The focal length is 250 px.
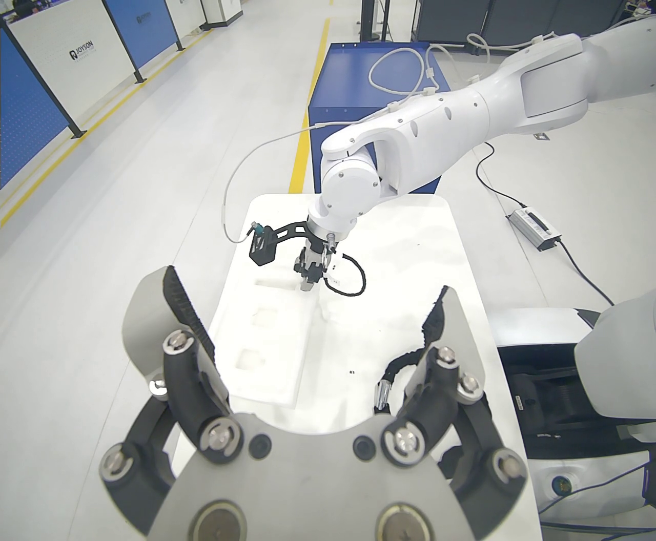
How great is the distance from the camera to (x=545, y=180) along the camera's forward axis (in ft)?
5.335

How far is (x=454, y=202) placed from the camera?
1.565m

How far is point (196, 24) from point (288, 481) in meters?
6.760

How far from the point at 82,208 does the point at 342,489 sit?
8.363 feet

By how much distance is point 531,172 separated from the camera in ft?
5.483

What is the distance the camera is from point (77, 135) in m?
2.448

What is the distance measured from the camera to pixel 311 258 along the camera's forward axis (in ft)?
1.398

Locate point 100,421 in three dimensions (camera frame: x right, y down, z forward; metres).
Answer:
(-0.933, 0.637, 0.998)

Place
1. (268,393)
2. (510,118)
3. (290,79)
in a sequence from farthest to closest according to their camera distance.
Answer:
(290,79), (268,393), (510,118)

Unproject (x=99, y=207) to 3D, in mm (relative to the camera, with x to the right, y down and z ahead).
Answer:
(-1627, -518, 1774)

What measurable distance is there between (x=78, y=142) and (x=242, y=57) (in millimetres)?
2471

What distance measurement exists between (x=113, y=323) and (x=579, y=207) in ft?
9.461

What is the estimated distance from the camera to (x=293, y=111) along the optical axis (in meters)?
2.326

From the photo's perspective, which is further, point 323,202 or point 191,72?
point 191,72

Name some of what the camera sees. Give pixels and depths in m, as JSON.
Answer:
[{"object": "blue cabinet", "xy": [358, 76], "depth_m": 0.788}]

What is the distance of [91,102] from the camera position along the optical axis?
2.611 m

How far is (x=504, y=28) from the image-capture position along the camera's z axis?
106.34 inches

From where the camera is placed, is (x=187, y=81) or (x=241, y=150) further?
(x=187, y=81)
